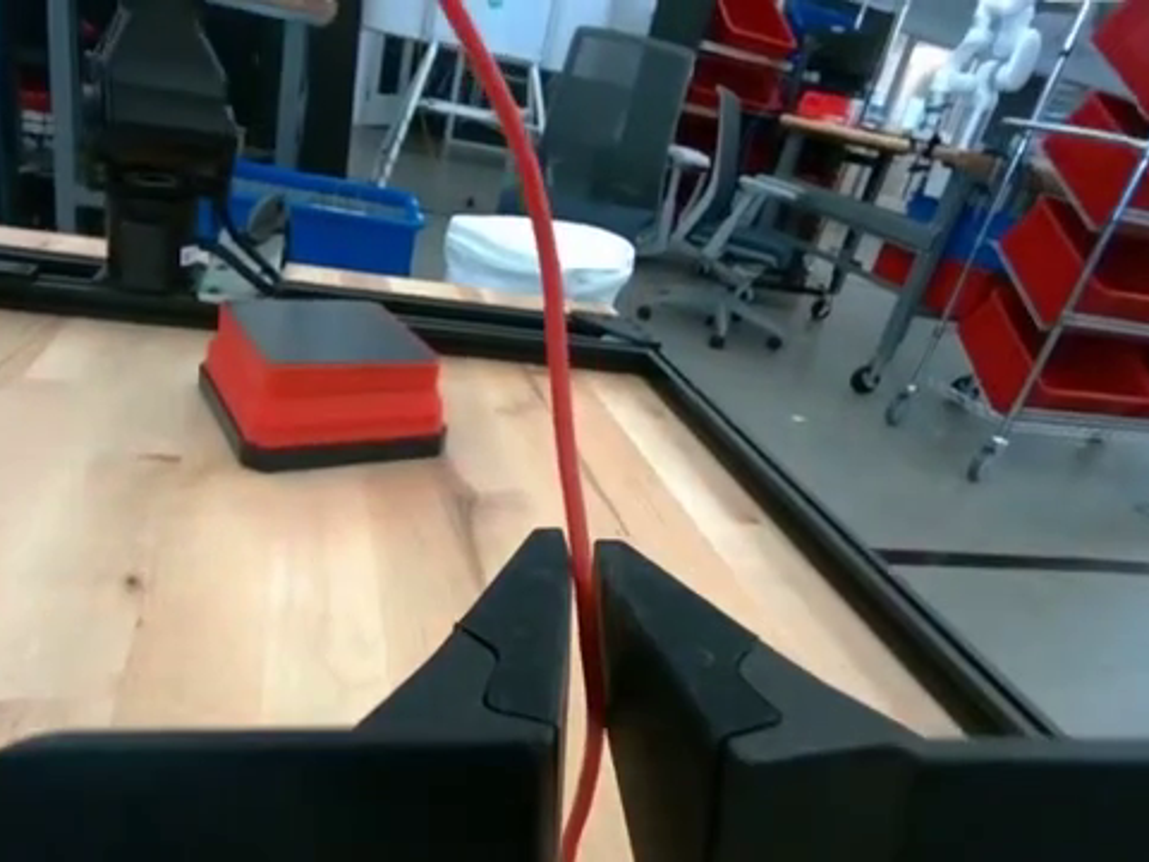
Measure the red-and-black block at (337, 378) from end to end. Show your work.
Real span: about 12.9 cm
Endpoints: (203, 390), (439, 370)
Apparent span = sqrt((439 - 203)^2 + (390 - 370)^2) = 237 px
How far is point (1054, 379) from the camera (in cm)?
260.8
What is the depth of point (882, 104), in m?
3.755
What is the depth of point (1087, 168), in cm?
237.3
